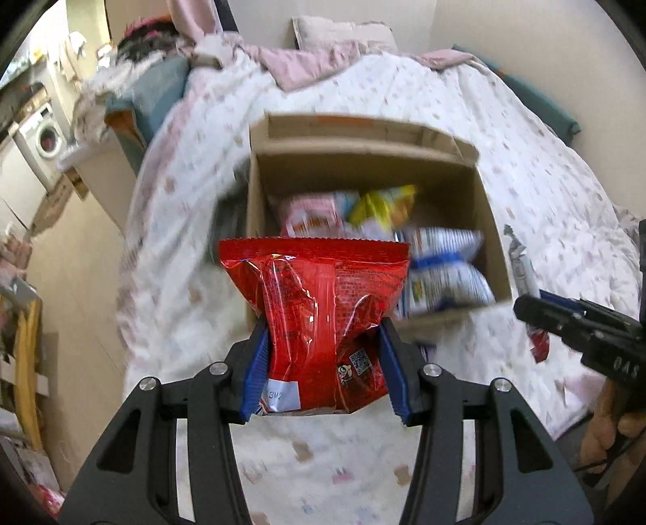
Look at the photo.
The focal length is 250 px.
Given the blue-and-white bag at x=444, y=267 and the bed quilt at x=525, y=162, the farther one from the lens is the bed quilt.
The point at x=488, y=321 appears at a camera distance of 28.9 centimeters.
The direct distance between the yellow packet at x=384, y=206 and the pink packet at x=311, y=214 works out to 8.4 centimeters.
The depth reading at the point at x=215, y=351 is 25.1 centimeters.
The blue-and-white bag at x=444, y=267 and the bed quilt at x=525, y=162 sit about 59.9 centimeters from each other.
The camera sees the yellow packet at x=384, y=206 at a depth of 27.4 centimeters.
